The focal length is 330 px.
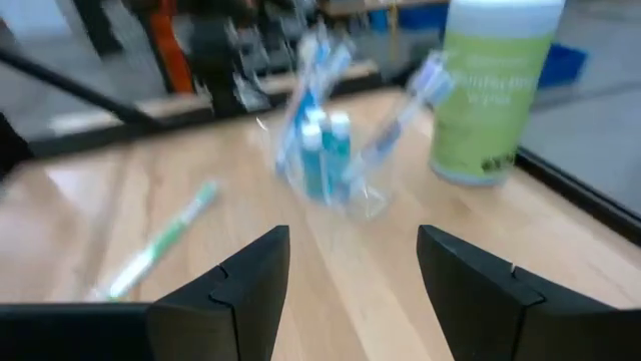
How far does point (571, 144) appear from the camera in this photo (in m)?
2.00

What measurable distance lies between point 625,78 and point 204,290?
3.83 metres

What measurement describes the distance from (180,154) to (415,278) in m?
0.42

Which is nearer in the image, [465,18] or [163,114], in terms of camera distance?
[465,18]

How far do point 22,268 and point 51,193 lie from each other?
15.7 centimetres

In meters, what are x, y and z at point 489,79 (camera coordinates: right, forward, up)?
(0.173, 0.333, 0.106)

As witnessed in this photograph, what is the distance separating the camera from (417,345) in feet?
0.86

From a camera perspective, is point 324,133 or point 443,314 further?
point 324,133

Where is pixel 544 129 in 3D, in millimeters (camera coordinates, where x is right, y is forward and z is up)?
(1505, 2170, 354)

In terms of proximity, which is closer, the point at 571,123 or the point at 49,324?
the point at 49,324

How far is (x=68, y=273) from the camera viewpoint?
1.148 feet

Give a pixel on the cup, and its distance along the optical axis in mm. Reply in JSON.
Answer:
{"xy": [327, 165], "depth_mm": 379}

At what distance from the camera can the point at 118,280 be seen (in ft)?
1.10

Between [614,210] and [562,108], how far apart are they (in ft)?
8.52

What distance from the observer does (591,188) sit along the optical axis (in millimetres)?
369

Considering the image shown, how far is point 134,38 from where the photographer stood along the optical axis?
234.3cm

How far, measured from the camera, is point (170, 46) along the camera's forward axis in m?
2.32

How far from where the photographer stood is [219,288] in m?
0.06
